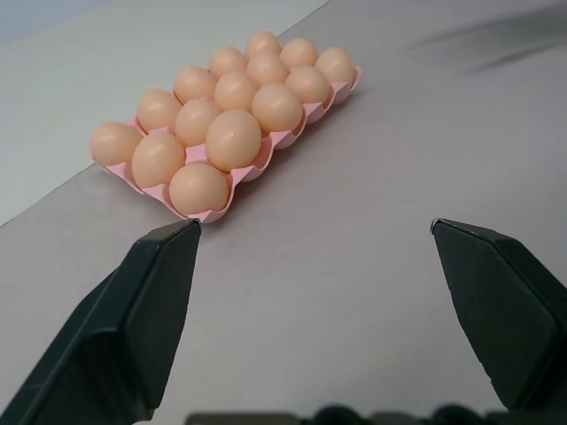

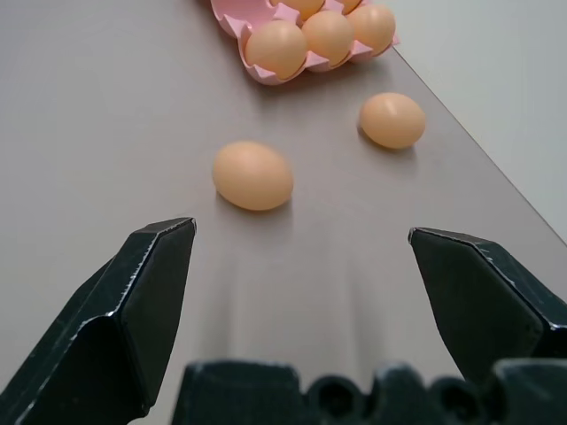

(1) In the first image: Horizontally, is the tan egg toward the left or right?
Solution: Left
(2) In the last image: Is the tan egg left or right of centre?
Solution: Right
